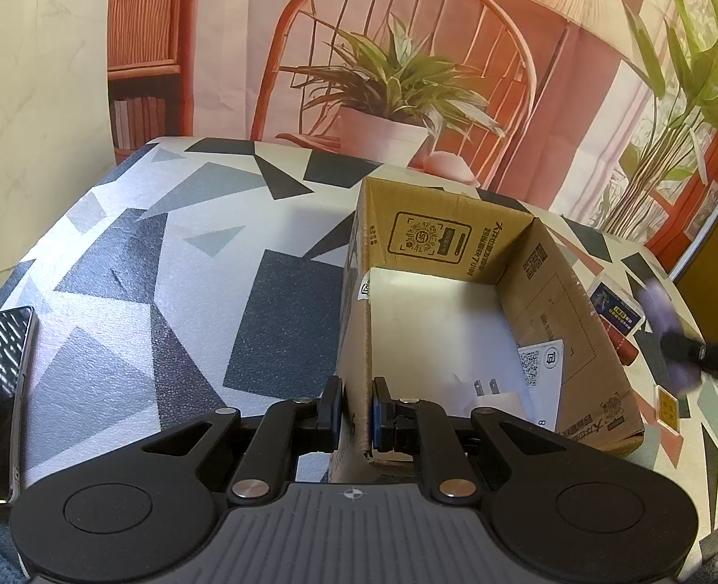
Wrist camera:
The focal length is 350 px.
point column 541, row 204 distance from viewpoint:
55cm
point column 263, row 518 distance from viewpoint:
5cm
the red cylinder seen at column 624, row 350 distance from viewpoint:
29cm
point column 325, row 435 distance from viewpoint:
10cm
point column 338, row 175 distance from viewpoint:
46cm
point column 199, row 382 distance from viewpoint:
21cm
